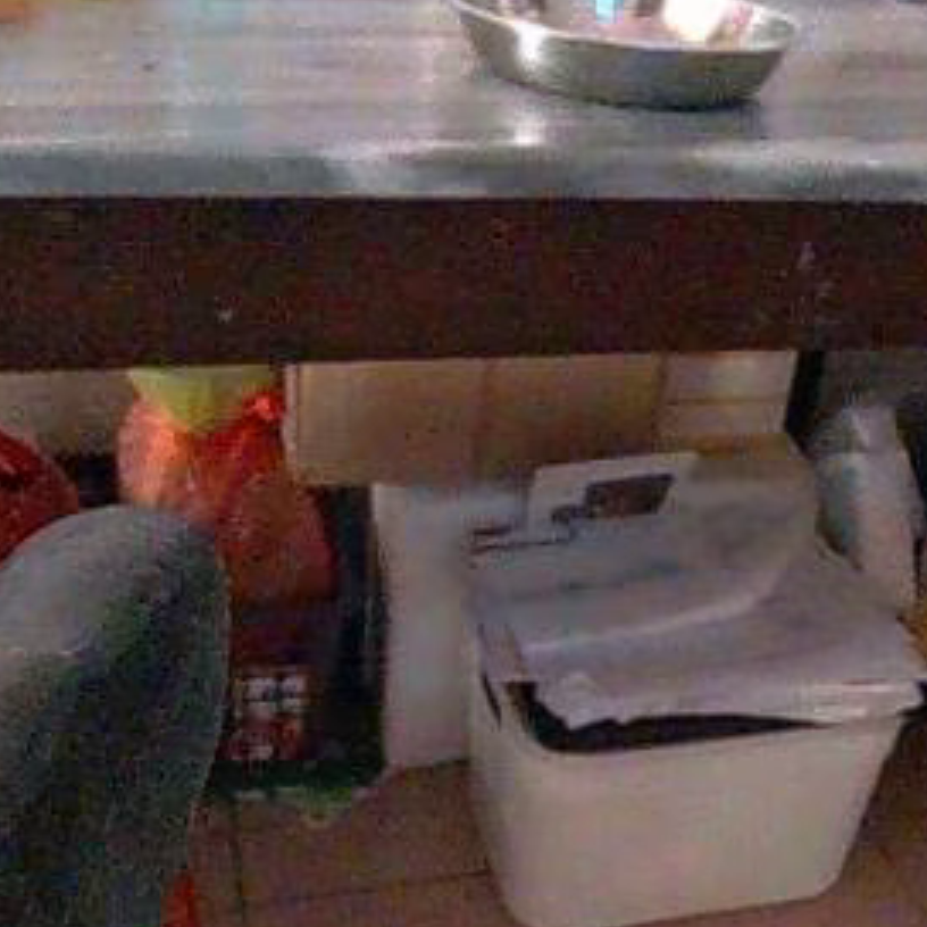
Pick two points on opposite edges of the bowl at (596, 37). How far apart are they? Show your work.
True size: about 13.3 cm
Edge pixels: (461, 20), (779, 60)
Size in pixels = sqrt((779 - 461)^2 + (60 - 20)^2) = 321 px
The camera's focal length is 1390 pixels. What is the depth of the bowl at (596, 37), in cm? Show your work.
Depth = focal length * true size / size in pixels = 1390 * 13.3 / 321 = 57.6 cm
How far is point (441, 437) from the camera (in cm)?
111.0
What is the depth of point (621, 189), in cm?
51.7
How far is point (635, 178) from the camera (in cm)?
51.5
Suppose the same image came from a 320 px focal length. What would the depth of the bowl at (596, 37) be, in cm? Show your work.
Depth = focal length * true size / size in pixels = 320 * 13.3 / 321 = 13.3 cm
